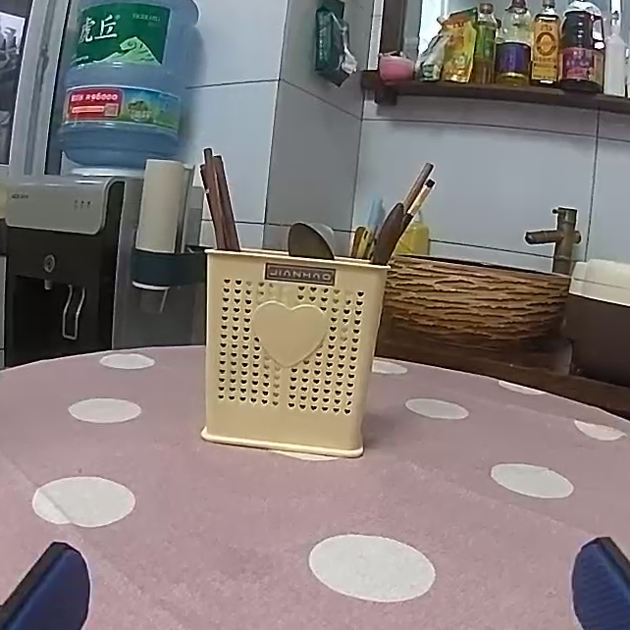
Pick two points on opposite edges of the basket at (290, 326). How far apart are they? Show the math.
Actual size ~ 13.1 cm
Edge pixels: (206, 344), (371, 360)
Size in the image = sqrt((371 - 206)**2 + (360 - 344)**2) = 166 px
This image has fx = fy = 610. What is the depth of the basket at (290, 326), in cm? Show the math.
Depth = focal length * actual size / size in the image = 610 * 13.1 / 166 = 48.1 cm
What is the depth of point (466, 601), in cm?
29.7
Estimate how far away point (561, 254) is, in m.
1.233
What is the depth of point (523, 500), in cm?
43.1
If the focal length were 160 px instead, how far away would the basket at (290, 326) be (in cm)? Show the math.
Depth = focal length * actual size / size in the image = 160 * 13.1 / 166 = 12.6 cm
